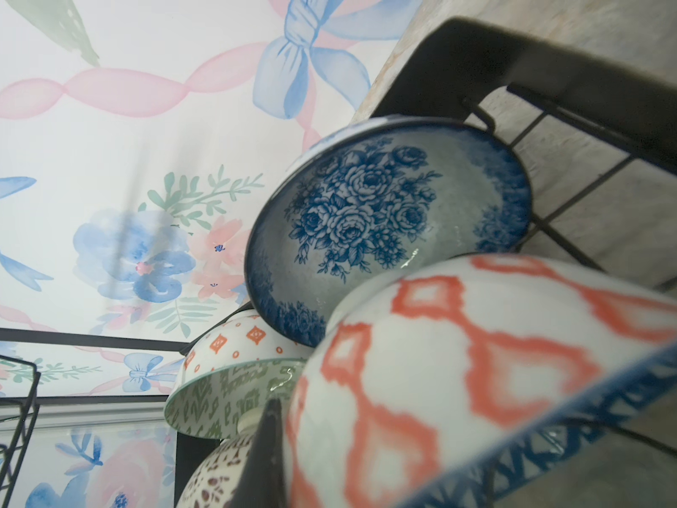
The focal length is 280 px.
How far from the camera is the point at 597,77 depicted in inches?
3.78

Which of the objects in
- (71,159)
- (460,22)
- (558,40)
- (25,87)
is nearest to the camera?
(460,22)

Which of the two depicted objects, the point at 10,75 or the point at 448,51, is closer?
the point at 448,51

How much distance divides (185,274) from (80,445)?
1.390ft

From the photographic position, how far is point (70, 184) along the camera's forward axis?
23.9 cm

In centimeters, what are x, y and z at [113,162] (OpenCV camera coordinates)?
(-21.7, -8.3, 24.2)

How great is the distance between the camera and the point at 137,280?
33.8cm

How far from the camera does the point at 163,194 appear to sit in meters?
0.28

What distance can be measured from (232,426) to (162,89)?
26.7 centimetres

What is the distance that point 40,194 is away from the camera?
23.4 cm

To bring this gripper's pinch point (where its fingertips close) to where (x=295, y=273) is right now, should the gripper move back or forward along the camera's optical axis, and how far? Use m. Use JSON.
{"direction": "forward", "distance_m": 0.059}

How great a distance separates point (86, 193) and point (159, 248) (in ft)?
0.30

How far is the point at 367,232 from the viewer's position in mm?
163

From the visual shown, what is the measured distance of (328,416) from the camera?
61 mm

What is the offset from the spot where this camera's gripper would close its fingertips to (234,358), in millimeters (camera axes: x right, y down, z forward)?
(-39, 1, 51)

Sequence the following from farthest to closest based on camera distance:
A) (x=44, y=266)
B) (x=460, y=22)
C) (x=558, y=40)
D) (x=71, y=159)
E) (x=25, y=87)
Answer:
1. (x=44, y=266)
2. (x=71, y=159)
3. (x=25, y=87)
4. (x=558, y=40)
5. (x=460, y=22)

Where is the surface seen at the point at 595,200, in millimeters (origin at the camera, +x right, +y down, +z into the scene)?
(104, -21, 137)

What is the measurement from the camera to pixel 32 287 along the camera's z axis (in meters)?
0.29

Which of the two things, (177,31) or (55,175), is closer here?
(177,31)

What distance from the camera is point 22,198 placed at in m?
0.23

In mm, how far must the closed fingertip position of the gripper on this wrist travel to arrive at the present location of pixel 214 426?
150

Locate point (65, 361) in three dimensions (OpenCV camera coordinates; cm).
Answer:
(-43.7, 16.2, 38.9)

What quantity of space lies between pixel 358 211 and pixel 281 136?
17.6 centimetres

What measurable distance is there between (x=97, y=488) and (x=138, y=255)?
45.0cm

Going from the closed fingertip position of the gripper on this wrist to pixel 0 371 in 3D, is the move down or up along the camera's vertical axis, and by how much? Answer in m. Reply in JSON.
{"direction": "down", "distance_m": 0.119}

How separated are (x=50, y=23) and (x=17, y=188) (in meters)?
0.15

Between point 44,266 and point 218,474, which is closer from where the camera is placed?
point 218,474
